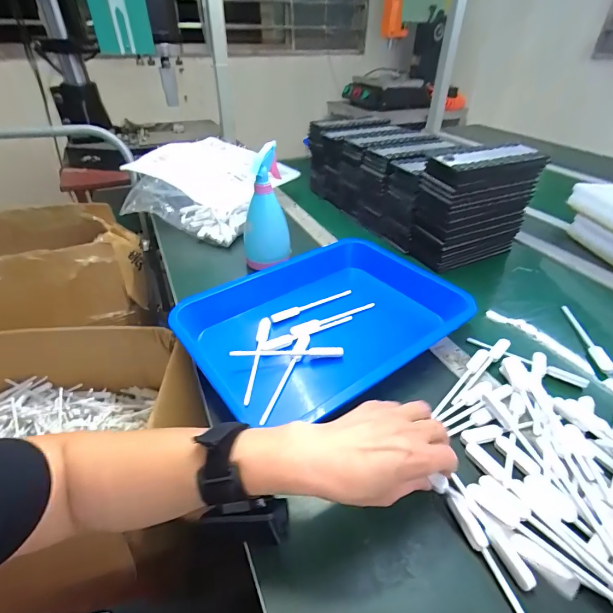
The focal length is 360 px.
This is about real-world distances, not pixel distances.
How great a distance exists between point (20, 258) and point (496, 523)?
0.910 meters

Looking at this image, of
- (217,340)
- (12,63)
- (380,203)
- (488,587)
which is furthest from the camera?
(12,63)

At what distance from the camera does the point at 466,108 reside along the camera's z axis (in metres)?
2.206

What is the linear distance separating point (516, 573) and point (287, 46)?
2520mm

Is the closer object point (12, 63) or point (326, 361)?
point (326, 361)

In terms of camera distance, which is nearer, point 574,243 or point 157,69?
point 574,243

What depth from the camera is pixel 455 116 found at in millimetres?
2203

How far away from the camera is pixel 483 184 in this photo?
579mm

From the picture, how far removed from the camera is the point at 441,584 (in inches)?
11.27

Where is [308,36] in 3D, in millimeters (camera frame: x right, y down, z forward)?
(14, -1576, 2080)

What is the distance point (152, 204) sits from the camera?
30.21 inches

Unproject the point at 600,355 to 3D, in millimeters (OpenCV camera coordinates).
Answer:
(391, 65, 471)

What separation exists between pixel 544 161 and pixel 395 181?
0.241 metres

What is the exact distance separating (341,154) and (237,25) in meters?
1.678

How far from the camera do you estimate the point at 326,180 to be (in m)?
0.909

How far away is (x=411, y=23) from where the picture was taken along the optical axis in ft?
6.676

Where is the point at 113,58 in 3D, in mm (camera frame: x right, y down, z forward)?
(-750, -965, 1390)

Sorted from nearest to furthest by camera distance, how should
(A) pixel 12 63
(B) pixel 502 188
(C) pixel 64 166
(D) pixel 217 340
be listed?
(D) pixel 217 340 → (B) pixel 502 188 → (C) pixel 64 166 → (A) pixel 12 63

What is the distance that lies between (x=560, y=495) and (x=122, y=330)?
77.7 centimetres

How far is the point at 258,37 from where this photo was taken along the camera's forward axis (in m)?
1.932

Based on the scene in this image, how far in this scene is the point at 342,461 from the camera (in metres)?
0.265

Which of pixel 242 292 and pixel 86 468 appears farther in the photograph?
pixel 242 292

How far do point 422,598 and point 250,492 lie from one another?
0.528ft
